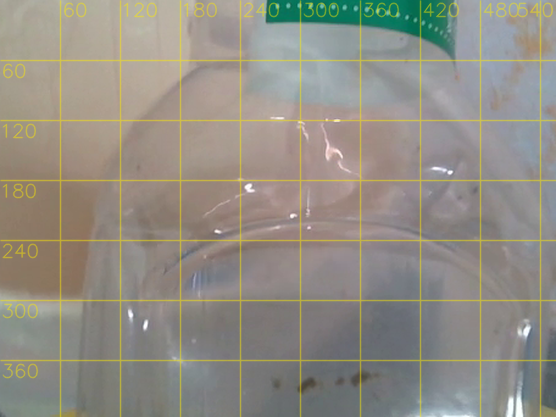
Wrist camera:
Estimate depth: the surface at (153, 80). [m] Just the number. 0.364
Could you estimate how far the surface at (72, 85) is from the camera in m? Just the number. 0.344
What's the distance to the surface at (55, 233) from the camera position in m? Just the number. 0.400
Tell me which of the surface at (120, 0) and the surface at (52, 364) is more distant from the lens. surface at (120, 0)
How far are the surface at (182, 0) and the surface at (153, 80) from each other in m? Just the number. 0.063
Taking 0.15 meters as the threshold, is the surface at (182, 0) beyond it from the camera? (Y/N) Y.
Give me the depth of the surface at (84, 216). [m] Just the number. 0.414
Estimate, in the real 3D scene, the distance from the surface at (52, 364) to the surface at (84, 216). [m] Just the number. 0.282
